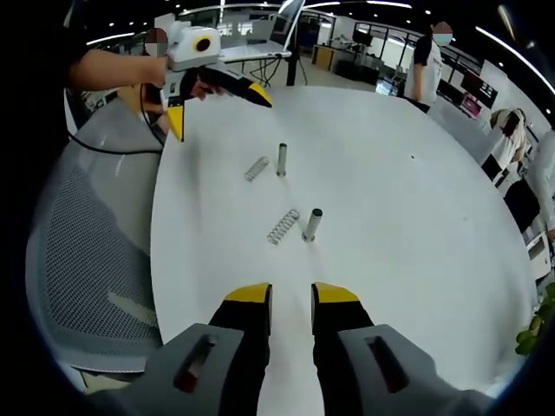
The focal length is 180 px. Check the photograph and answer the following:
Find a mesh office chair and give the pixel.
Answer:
(96,261)

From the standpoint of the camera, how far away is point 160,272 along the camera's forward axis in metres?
0.184

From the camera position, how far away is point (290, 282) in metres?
0.199

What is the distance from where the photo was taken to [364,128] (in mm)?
449

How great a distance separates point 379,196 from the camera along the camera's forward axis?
0.965 feet

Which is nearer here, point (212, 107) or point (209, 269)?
point (209, 269)

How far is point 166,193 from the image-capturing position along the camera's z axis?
259 millimetres

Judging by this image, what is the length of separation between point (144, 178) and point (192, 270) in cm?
21.2

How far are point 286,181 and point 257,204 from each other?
0.209 feet

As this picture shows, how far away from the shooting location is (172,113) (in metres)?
0.163

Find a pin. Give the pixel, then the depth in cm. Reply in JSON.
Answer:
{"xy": [312, 224], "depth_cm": 20.1}

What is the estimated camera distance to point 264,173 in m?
0.302

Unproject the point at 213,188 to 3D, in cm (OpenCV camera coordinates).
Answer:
(-11.2, -2.6, 27.4)

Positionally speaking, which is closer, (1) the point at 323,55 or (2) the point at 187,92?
(2) the point at 187,92

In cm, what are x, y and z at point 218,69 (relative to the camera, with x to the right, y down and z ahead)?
(-10.1, -20.7, 21.2)

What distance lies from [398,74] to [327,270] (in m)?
5.575

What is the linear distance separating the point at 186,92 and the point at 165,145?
16.9 centimetres

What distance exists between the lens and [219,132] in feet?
1.232

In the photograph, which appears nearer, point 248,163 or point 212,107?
point 248,163
